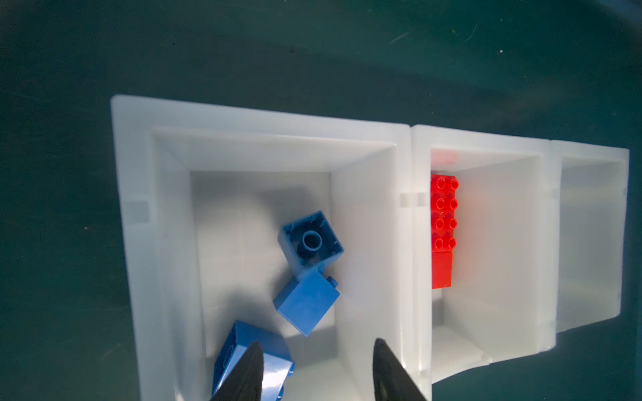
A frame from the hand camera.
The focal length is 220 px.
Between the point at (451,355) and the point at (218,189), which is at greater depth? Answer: the point at (451,355)
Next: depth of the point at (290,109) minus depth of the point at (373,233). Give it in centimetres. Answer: 3.7 cm
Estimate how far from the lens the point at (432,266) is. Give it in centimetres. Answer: 20.1 cm
